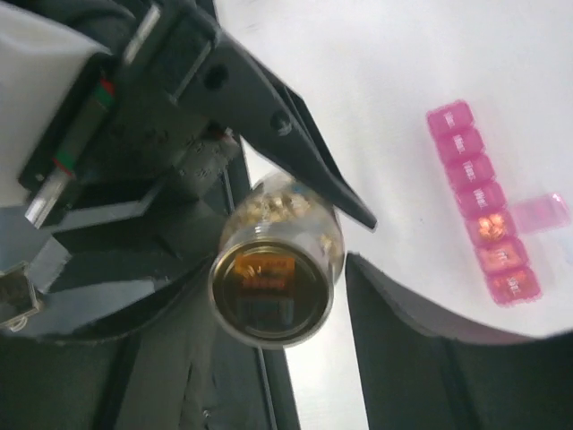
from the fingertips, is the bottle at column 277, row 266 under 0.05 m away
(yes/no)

Yes.

